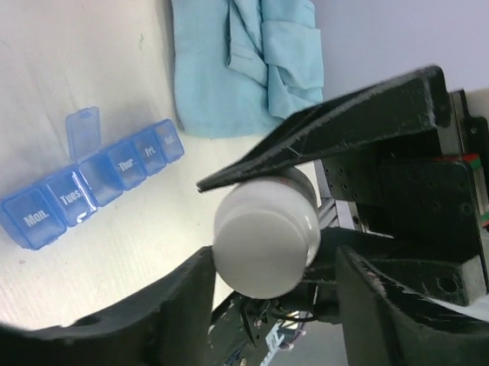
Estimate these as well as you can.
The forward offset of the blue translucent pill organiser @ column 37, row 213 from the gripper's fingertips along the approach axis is 6 cm.
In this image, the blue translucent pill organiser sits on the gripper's left.
